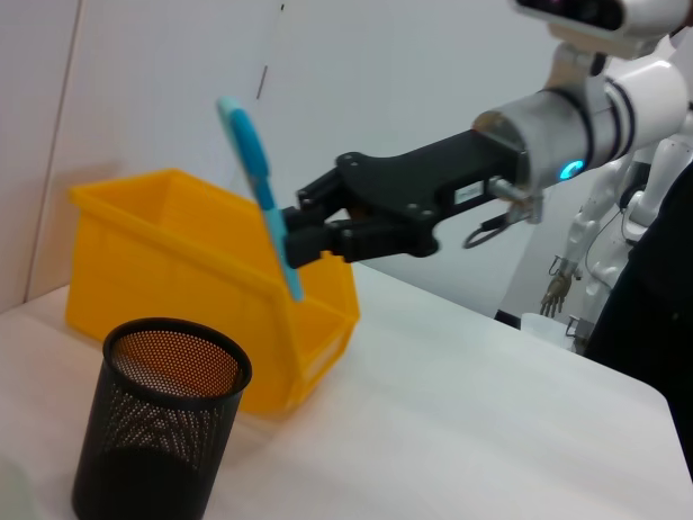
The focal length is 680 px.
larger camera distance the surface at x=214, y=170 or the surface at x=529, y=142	the surface at x=214, y=170
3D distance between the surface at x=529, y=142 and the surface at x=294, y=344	0.218 metres
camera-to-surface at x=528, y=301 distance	2.610 metres
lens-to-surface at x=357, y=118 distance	0.882 metres
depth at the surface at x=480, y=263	0.891 metres
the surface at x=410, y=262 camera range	0.914 metres
